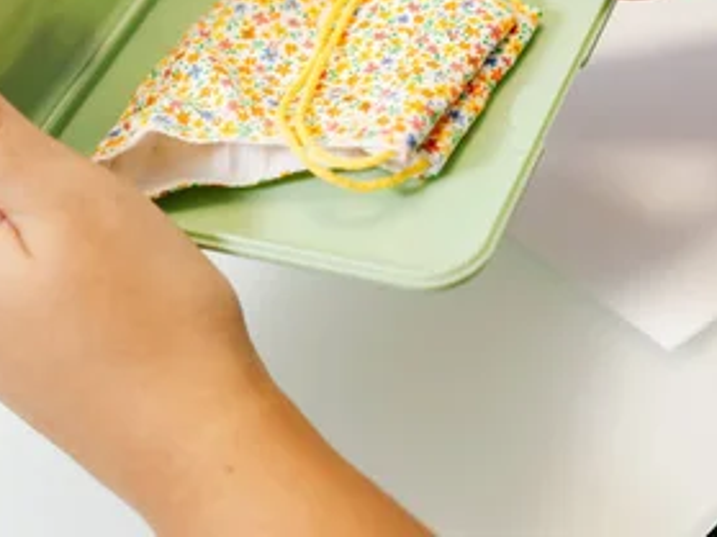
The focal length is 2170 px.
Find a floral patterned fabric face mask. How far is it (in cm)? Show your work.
Pixel: (317, 73)
Edge pixels: (96, 150), (522, 6)
Span in the image = sqrt((522 - 96)^2 + (150 - 6)^2) = 450 px
Physical span ≈ 12.8 cm
Depth = focal length * physical span / span in the image = 2170 * 12.8 / 450 = 61.7 cm
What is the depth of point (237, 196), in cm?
60.5
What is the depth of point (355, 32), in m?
0.635
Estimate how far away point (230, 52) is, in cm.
62.8
